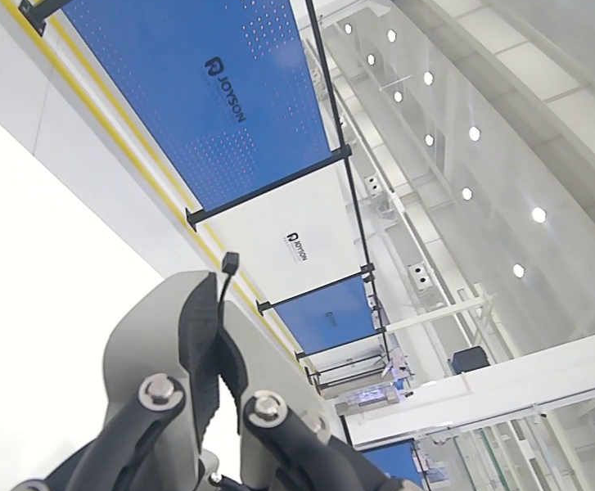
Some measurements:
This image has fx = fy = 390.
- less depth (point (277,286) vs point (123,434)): point (123,434)
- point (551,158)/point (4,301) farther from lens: point (551,158)
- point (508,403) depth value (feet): 13.6
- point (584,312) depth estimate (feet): 15.5
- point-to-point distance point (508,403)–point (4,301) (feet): 15.7
